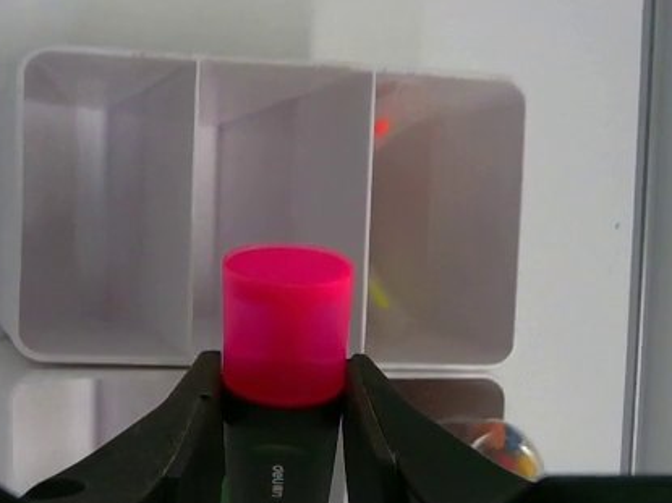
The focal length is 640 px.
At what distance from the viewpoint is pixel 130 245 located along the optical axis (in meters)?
0.243

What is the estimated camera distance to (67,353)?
0.188 m

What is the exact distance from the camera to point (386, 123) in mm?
225

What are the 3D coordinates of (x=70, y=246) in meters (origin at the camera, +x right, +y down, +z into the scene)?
(-0.109, -0.002, 0.256)

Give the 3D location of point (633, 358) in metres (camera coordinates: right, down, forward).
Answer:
(0.241, 0.087, 0.527)

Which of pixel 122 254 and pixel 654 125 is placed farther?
pixel 654 125

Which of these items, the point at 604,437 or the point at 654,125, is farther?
the point at 654,125

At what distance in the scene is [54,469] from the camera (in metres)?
0.255

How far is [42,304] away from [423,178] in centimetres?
15.9

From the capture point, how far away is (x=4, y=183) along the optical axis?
20.7cm

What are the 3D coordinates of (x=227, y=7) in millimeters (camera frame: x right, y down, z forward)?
(-50, -113, 296)

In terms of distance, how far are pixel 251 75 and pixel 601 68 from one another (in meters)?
0.339

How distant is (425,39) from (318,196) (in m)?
0.182

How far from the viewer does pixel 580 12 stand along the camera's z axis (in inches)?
17.56

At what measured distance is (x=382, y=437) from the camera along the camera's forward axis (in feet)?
0.311

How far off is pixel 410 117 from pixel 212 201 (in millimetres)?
107

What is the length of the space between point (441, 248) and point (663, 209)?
1.273 feet

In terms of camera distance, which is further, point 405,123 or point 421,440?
point 405,123

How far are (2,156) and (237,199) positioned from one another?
0.098 meters

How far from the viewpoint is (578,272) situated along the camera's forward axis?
0.461 metres

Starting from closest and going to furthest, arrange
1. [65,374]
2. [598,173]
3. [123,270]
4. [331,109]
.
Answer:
1. [65,374]
2. [331,109]
3. [123,270]
4. [598,173]

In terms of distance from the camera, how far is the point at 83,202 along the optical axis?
259 millimetres

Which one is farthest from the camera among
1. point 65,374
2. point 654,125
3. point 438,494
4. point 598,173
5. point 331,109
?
point 654,125
